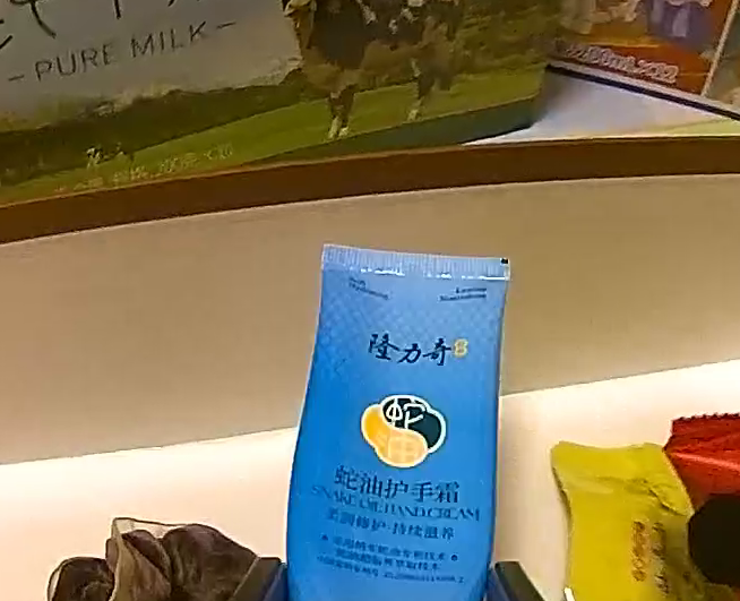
Query: In three-dimensional space, how far apart are point (650, 233) and point (677, 84)? No need to be exact.
Result: Close to 22 centimetres.
Query: Is point (631, 398) further away from the camera than point (254, 179)? Write 1 for yes and 0 for no.
Result: 1
Query: what depth is point (105, 288) at
No need to be exact.
Result: About 22 centimetres from the camera.
